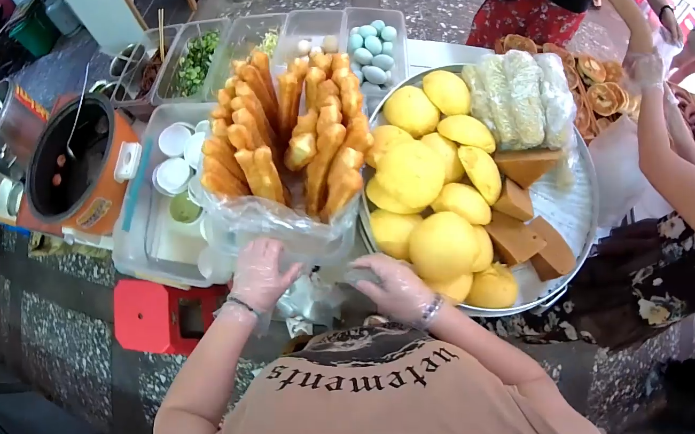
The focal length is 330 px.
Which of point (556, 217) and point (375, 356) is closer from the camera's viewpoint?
point (375, 356)

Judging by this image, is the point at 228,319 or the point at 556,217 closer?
the point at 228,319

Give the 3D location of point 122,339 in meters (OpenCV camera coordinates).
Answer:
(-0.845, 0.484, 0.968)

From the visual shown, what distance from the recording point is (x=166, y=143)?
0.754 m

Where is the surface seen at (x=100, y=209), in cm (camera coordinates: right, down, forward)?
(-59.4, -0.6, 62.7)

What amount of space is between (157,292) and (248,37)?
929 millimetres

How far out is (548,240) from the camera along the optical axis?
1.662 feet

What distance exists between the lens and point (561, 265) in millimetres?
485

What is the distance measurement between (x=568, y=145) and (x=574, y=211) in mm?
143

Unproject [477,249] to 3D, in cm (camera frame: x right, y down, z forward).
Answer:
(19.5, 5.1, 46.9)

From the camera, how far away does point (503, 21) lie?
3.075 ft

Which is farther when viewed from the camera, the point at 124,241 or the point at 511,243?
the point at 124,241

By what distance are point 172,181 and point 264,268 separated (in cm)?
46.0

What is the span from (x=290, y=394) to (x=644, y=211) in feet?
3.256

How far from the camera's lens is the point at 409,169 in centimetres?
49.6

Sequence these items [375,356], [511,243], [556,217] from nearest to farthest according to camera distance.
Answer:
[375,356], [511,243], [556,217]

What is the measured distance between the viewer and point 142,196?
73.0cm

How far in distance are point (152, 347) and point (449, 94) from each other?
4.080 feet

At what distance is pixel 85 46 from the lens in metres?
2.049

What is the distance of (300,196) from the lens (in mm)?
761

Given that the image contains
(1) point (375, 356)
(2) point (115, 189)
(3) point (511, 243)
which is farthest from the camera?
(2) point (115, 189)

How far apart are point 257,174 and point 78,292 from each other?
72.69 inches

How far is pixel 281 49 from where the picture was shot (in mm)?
758
